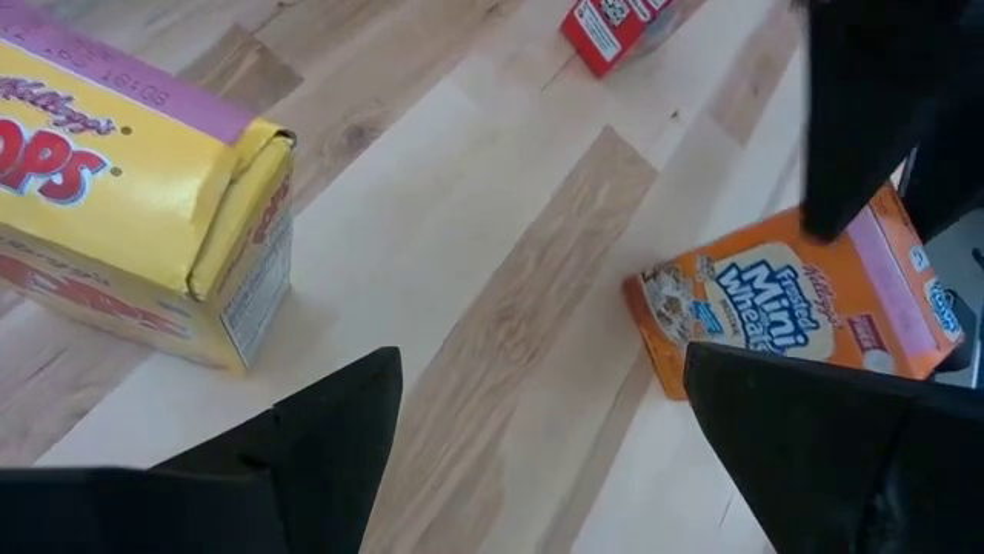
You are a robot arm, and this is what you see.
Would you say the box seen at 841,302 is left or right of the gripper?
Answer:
right
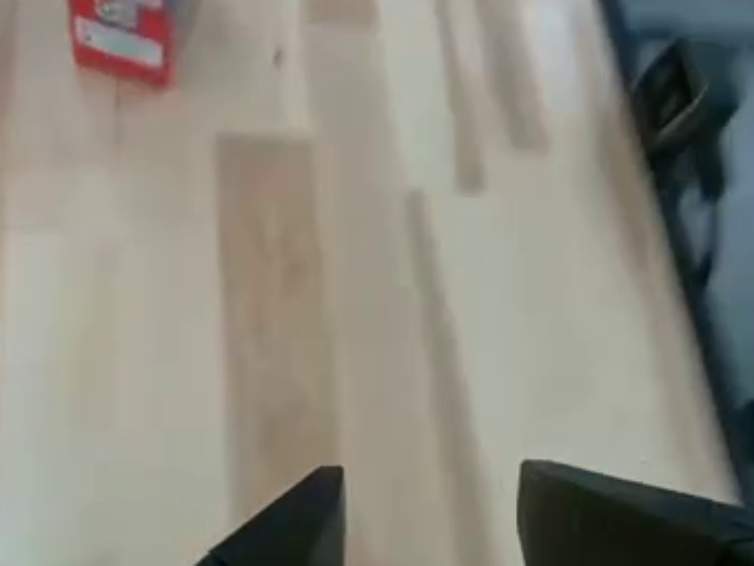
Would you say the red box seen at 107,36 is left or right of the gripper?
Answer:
left
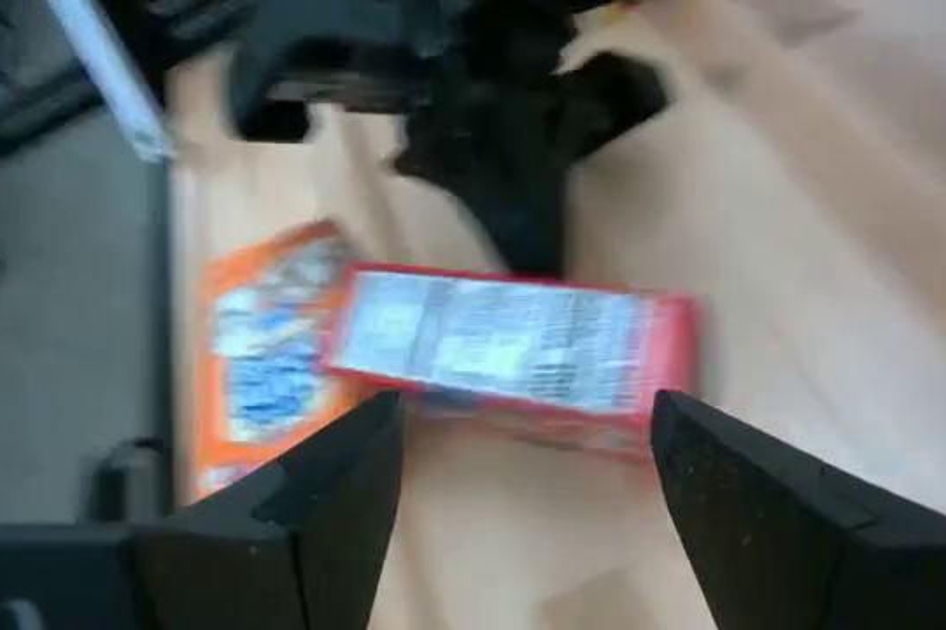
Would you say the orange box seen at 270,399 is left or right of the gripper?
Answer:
left
